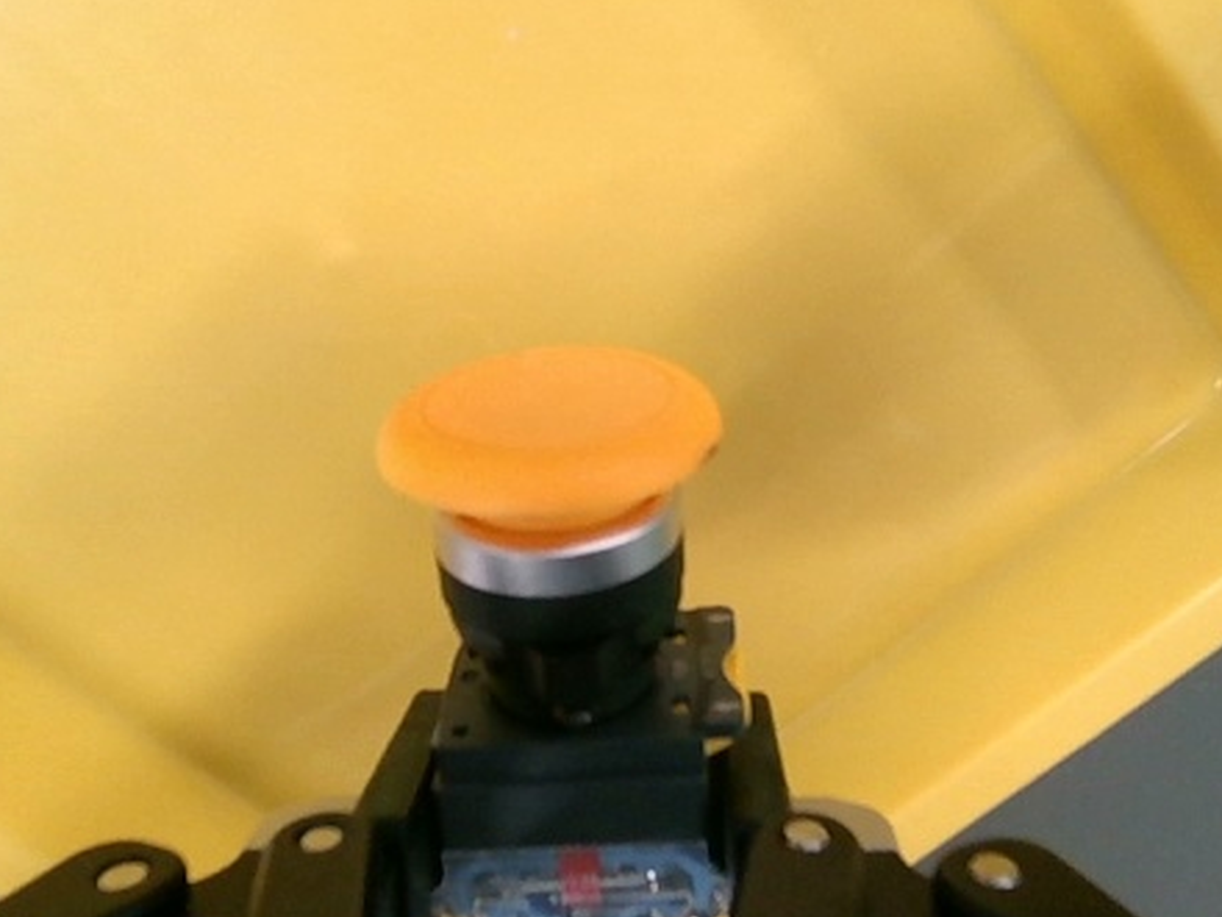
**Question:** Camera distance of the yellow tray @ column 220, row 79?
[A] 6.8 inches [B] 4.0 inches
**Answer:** [A]

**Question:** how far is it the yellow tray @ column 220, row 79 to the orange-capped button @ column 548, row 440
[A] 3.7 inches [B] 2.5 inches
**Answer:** [A]

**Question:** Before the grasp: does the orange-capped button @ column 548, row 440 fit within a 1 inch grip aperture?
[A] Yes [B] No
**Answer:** [B]

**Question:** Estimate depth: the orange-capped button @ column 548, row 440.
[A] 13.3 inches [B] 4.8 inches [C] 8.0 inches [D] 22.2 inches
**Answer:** [B]

